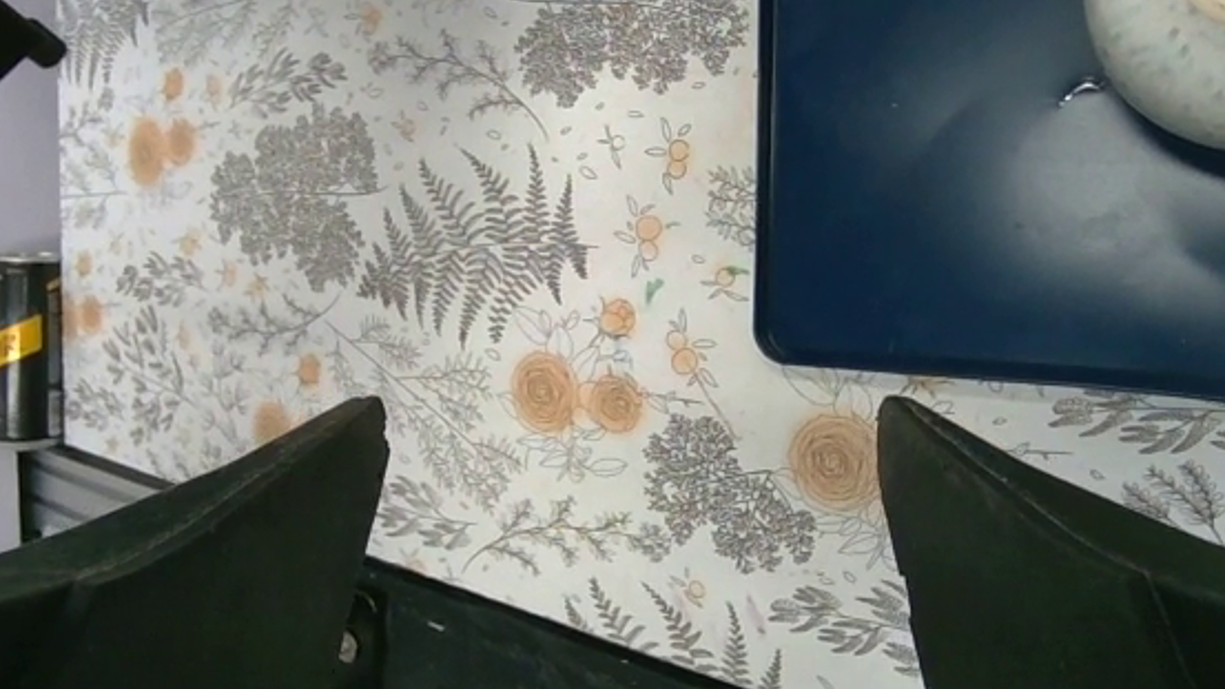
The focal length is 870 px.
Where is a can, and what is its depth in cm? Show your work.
Pixel: (23, 284)
Edge pixels: (24, 255), (24, 448)
Span in pixels = 448 - 255 = 193 px
True span ~ 14.8 cm
Depth = focal length * true span / span in pixels = 870 * 14.8 / 193 = 66.7 cm
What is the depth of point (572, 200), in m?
0.407
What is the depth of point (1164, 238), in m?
0.283
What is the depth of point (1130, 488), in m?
0.295
